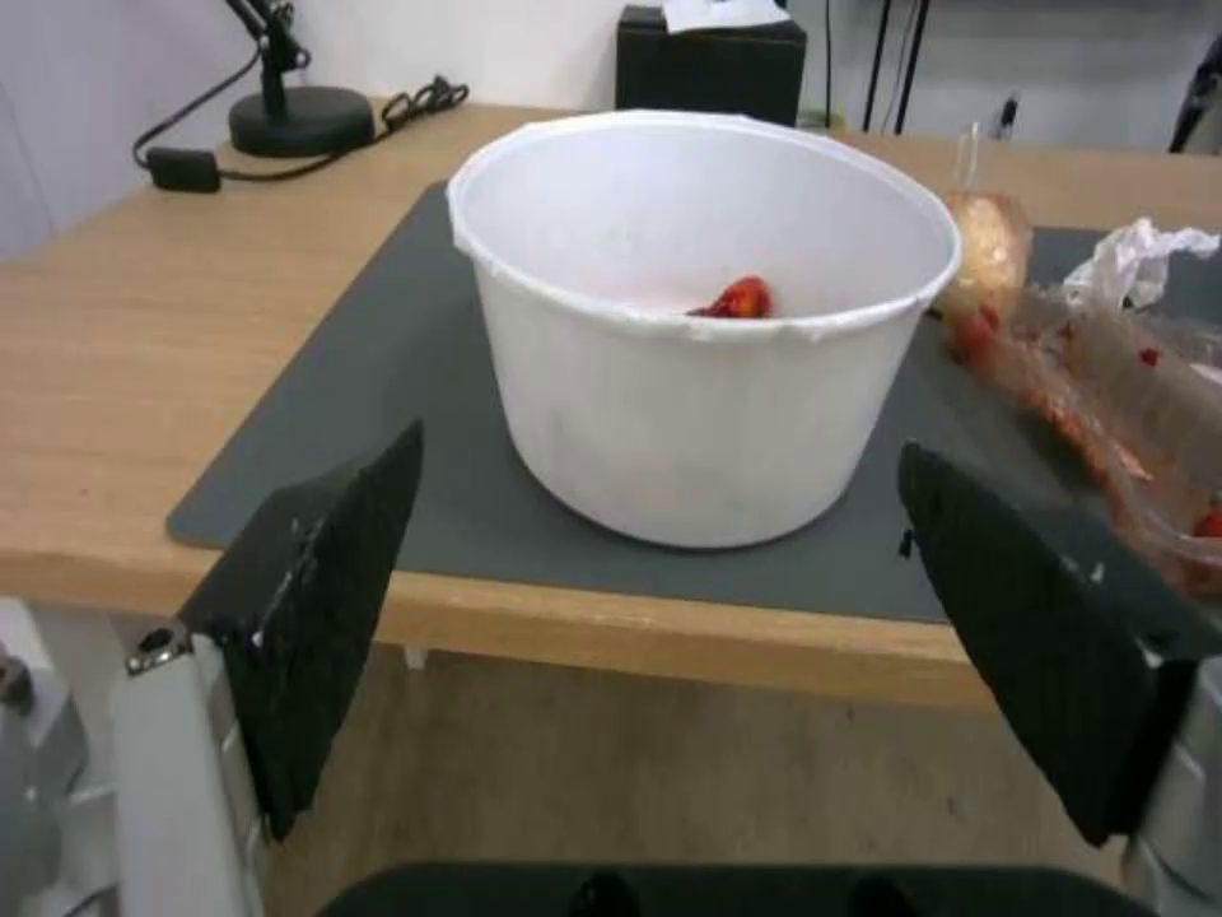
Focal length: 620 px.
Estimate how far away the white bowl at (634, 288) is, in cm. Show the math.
Physical size ≈ 20.3 cm
Opposite edges: (449, 194), (879, 413)
Apparent size = √((879 − 449)² + (413 − 194)²) = 483 px
Distance = focal length × physical size ÷ apparent size = 620 × 20.3 ÷ 483 = 26.1 cm
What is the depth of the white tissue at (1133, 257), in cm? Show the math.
Physical size ≈ 5.8 cm
Opposite edges: (1112, 232), (1162, 291)
Apparent size = √((1162 − 1112)² + (291 − 232)²) = 77 px
Distance = focal length × physical size ÷ apparent size = 620 × 5.8 ÷ 77 = 46.7 cm
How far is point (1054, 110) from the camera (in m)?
2.82
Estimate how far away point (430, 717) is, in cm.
117.2
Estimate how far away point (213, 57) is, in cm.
81.5
